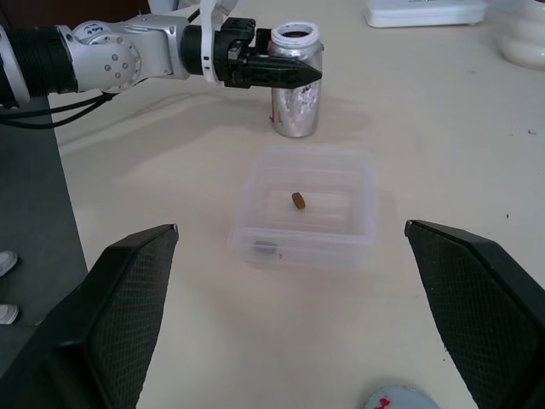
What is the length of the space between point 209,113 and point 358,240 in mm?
267

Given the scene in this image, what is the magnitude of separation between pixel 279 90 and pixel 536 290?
320 mm

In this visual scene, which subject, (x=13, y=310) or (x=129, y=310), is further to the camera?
(x=13, y=310)

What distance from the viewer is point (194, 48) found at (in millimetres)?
334

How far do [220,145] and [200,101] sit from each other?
0.332 ft

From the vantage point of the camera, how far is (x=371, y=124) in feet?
1.310

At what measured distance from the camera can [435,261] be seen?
0.287 feet

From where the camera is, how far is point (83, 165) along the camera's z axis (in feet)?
1.217

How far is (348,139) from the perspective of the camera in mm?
381

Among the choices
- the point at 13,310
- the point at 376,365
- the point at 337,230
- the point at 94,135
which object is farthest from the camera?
the point at 13,310

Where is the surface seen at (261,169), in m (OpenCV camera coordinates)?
(-0.004, -0.032, 0.343)

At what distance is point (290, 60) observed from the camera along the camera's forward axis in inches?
12.63

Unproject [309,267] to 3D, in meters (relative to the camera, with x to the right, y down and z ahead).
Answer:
(0.035, 0.052, 0.264)

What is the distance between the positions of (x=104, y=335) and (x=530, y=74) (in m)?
0.602

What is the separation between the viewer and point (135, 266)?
7.2 cm

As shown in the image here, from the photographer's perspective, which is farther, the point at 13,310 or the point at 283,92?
the point at 13,310

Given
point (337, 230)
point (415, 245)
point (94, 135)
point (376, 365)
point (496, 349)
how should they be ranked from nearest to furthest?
point (496, 349), point (415, 245), point (376, 365), point (337, 230), point (94, 135)

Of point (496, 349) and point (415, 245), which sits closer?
point (496, 349)

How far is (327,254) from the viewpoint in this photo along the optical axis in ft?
0.874

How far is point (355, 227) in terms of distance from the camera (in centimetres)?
28.8

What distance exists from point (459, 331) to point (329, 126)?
1.138ft

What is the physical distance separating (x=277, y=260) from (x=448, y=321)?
0.195m

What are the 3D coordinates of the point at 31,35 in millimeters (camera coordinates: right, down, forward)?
(-198, -141, 291)
